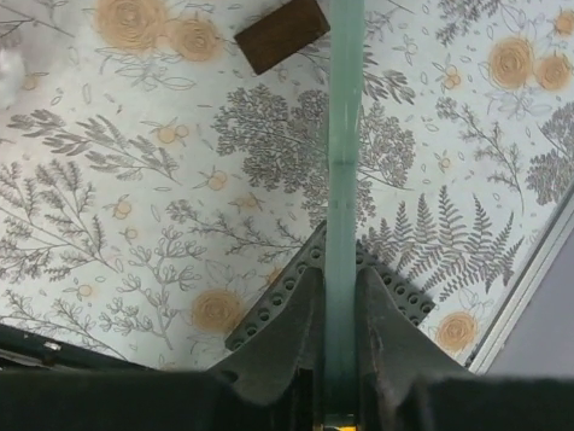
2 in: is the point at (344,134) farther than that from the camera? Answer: yes
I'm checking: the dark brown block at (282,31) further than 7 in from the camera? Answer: yes
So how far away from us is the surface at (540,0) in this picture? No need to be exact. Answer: Estimated at 15 in.
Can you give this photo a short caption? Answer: Gripper over a botanical-print surface
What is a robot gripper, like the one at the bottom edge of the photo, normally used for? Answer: It is used to grasp, hold and move objects.
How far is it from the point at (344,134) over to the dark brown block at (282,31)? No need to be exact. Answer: Roughly 10 in in a straight line.
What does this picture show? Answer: A dark gripper and a long pale green bar are seen over a white surface printed with leaves and flowers, with a brown block near the top and a dark studded piece partly hidden below.
